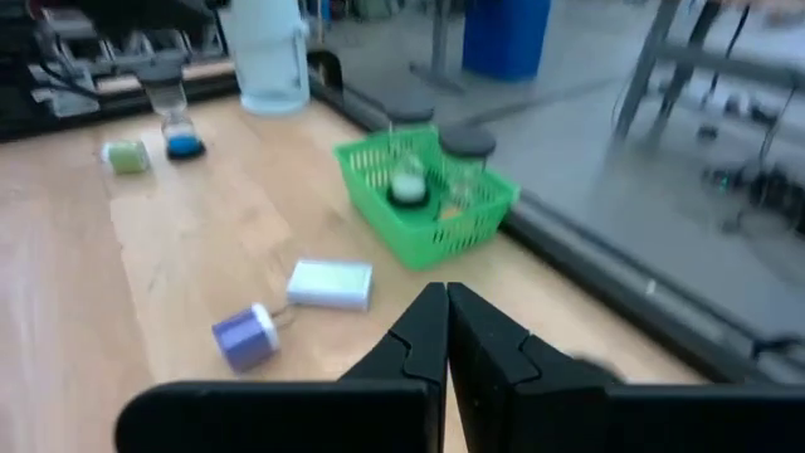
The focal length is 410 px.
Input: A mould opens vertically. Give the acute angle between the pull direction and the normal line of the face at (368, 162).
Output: 78 deg
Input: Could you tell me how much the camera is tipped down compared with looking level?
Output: 39 deg
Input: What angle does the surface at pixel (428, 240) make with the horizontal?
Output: 80 deg
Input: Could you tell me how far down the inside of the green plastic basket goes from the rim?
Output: 5.6 cm
